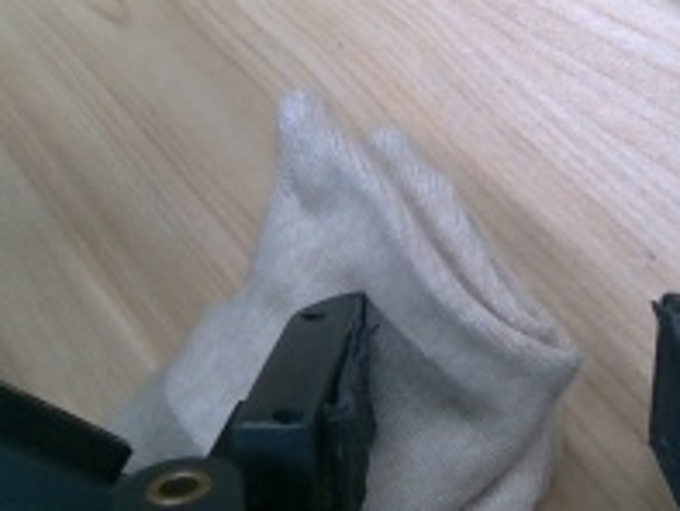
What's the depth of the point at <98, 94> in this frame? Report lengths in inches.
7.4 inches
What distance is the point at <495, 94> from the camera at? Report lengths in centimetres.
14.3 centimetres
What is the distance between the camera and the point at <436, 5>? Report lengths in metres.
0.157 metres
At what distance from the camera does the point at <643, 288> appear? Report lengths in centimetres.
11.7 centimetres
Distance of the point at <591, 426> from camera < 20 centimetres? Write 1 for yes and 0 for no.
1
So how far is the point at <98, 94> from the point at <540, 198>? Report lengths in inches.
4.4 inches
